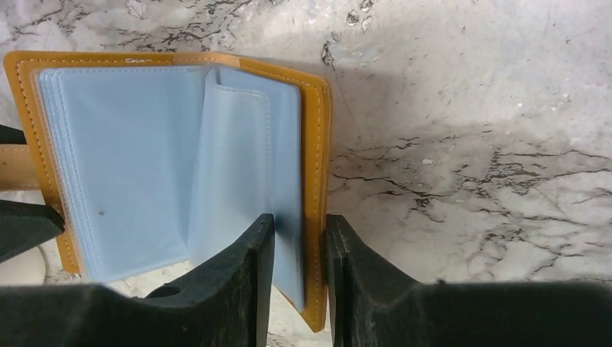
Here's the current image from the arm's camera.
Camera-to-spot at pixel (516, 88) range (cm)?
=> 12
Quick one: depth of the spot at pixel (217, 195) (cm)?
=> 16
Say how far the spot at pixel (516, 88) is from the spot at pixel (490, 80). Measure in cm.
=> 1
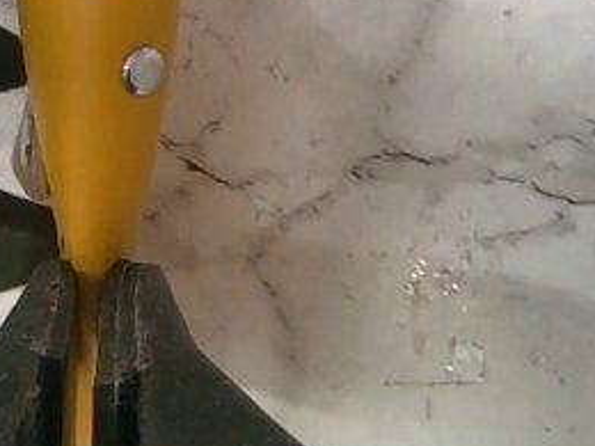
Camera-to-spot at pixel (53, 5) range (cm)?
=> 12
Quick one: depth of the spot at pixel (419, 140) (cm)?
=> 18
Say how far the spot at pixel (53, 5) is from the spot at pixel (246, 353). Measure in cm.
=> 10
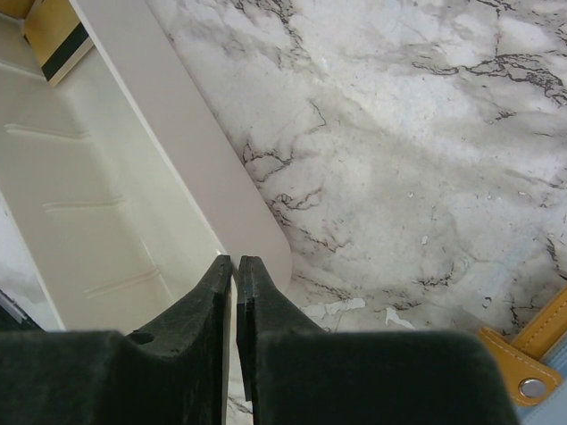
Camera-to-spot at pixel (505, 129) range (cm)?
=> 18
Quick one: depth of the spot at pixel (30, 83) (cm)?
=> 25
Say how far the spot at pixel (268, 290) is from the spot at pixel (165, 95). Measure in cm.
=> 12
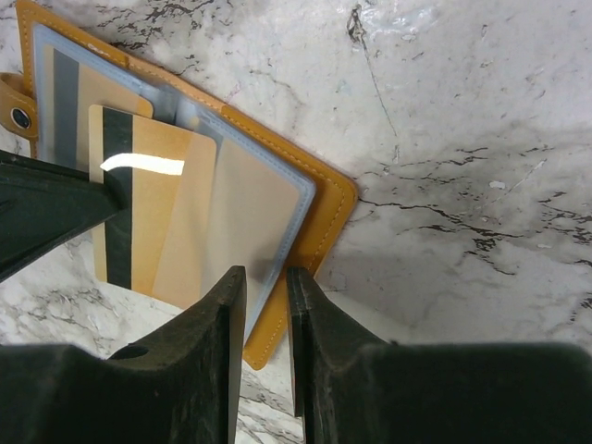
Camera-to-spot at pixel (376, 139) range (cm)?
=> 12
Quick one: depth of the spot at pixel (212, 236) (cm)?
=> 16
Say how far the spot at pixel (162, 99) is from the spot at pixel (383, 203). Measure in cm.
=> 9
